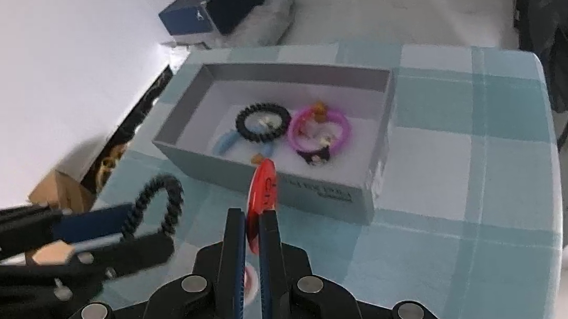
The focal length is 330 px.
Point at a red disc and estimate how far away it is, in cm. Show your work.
Position in the image: (262, 198)
Edge pixels: (254, 253), (268, 159)
Size in the image = √((268 − 254)² + (253 − 159)²) = 95 px
True size ≈ 3.8 cm
Depth = focal length × true size ÷ size in the image = 330 × 3.8 ÷ 95 = 13.2 cm
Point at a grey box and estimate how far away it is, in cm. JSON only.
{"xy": [338, 189], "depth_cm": 18.6}
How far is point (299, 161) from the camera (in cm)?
27.2
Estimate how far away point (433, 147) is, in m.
0.23
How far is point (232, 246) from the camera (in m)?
0.10
